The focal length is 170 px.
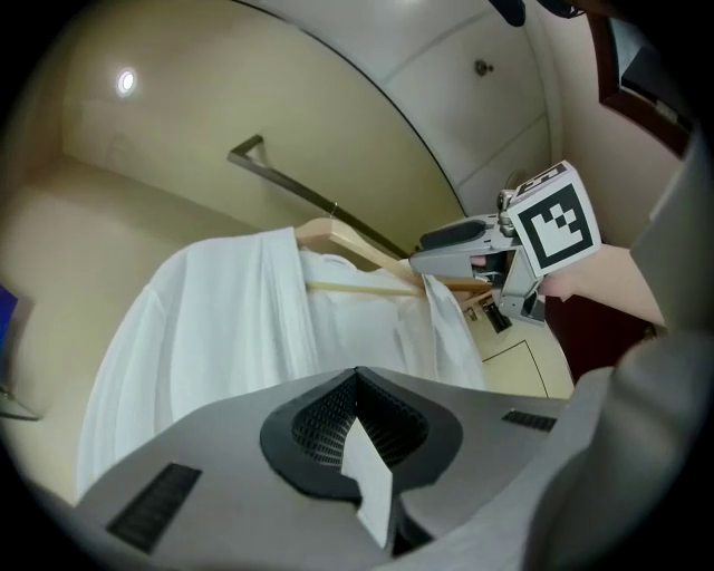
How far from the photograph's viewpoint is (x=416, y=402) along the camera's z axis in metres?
0.065

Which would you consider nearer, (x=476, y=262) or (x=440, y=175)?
(x=476, y=262)

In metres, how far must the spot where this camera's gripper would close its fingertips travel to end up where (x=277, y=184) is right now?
0.330

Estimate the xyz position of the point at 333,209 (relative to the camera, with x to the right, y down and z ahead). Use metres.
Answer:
(-0.047, -0.163, 0.353)

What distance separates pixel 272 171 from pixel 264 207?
27.0 cm

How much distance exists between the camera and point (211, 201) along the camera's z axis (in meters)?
0.409

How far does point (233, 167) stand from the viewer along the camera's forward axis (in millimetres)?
361

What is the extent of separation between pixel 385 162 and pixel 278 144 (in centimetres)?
31.9

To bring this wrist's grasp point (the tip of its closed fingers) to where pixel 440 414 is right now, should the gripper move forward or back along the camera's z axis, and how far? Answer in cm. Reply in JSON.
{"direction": "back", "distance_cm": 5.6}

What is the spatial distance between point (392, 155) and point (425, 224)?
14.10 inches

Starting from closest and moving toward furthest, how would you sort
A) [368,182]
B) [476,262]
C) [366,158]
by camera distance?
[476,262], [366,158], [368,182]

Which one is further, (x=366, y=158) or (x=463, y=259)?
(x=366, y=158)

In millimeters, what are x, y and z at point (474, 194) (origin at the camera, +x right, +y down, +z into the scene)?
(686, -505, 779)

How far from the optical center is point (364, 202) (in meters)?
0.563

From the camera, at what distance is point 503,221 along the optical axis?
12.8cm

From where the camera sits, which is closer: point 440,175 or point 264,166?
point 264,166

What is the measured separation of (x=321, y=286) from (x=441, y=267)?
0.510 feet

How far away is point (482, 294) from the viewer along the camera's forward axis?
16.18 inches

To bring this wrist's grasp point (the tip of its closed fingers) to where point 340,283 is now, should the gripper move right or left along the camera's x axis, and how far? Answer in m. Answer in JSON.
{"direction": "left", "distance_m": 0.028}

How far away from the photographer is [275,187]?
0.448m

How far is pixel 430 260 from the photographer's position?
0.183m

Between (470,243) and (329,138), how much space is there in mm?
458

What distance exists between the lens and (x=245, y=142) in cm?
26.2

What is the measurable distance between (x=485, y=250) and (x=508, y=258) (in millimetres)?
23

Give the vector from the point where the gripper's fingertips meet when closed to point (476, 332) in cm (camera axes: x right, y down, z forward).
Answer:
(46.3, 13.9, 44.2)

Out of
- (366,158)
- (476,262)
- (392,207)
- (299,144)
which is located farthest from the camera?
(392,207)

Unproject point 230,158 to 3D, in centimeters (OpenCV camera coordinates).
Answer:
(-21.3, -21.4, 21.2)
